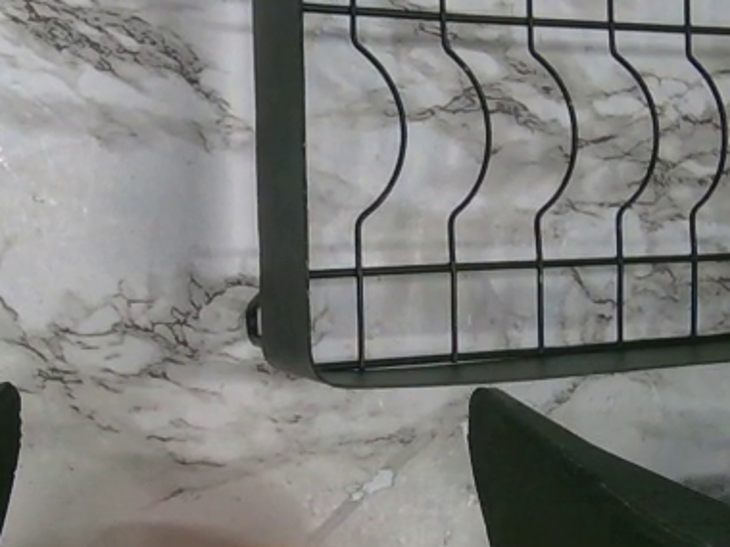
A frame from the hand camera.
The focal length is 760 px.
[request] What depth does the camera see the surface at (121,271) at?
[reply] 25.4 cm
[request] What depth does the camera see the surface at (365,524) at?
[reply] 28.6 cm
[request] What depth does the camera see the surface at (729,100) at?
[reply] 35.5 cm
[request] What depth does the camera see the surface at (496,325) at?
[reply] 30.9 cm
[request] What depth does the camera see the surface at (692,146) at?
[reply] 34.7 cm
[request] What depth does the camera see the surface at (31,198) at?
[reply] 24.3 cm
